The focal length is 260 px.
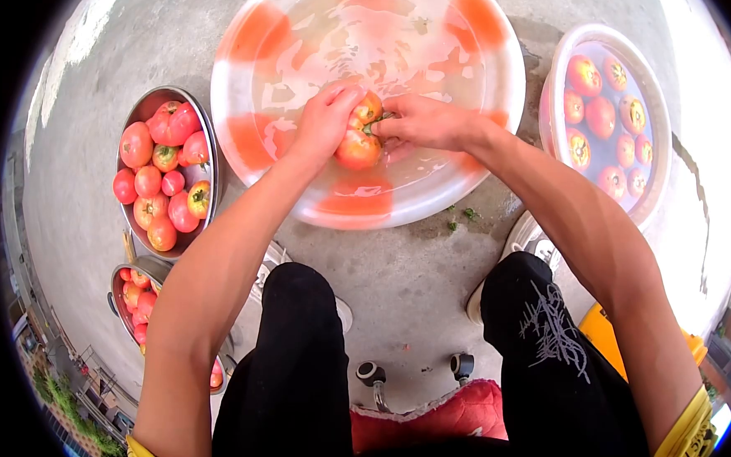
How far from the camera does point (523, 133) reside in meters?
0.35

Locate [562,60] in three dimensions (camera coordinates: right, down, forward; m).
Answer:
(0.251, -0.226, 0.204)

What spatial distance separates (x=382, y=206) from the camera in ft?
0.99

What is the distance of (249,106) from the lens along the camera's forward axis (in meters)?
0.29

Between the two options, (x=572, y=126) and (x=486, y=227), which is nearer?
(x=572, y=126)

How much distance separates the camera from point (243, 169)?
0.28 metres

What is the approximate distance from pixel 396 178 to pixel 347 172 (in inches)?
2.55

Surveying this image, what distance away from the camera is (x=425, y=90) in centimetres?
28.2

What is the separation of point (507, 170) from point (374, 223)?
0.514 ft

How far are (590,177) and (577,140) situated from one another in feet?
0.27

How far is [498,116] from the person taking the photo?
0.26m

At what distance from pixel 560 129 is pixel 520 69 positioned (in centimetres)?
9.2

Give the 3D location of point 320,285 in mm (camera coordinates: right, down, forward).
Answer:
(-60, 76, 334)

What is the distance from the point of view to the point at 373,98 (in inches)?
11.05

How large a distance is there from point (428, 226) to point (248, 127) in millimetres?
315

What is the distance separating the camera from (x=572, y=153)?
0.889 ft

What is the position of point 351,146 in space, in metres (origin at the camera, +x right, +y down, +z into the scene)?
(-0.017, -0.096, 0.288)

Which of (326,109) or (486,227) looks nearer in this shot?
(326,109)

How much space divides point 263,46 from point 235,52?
4.8 centimetres

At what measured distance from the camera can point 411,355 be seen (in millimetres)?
512
